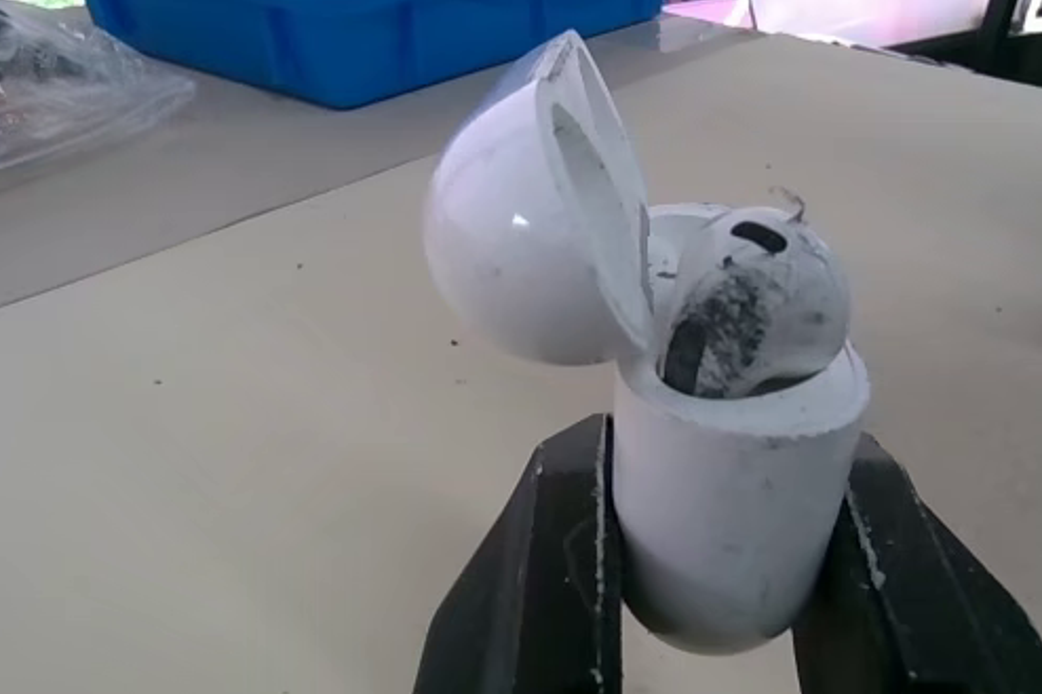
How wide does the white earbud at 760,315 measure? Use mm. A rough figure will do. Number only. 14
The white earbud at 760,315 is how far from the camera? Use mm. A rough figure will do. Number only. 62
